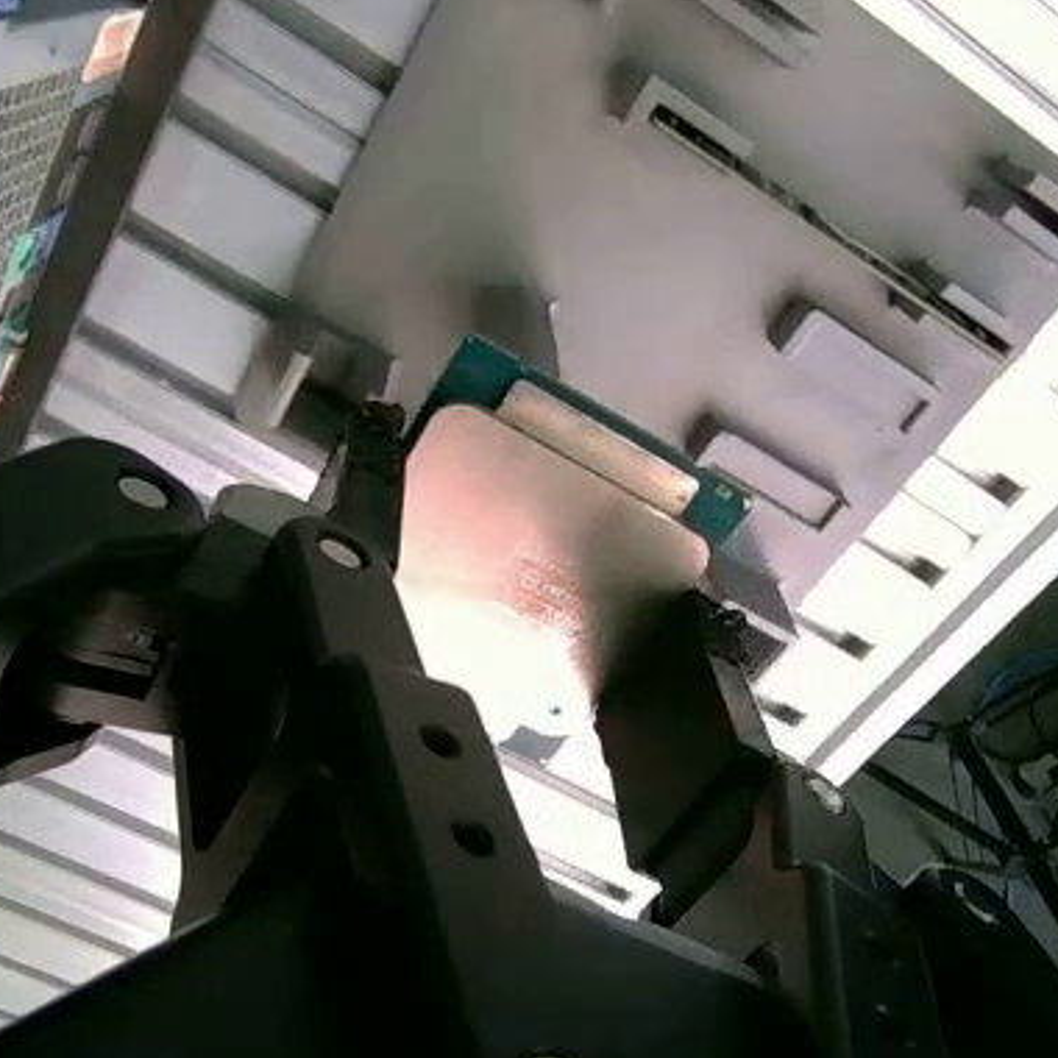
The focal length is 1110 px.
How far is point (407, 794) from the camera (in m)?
0.08
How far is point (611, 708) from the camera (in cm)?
15.5
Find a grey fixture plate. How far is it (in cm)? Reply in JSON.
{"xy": [499, 174], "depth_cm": 33.9}
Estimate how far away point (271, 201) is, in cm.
35.0
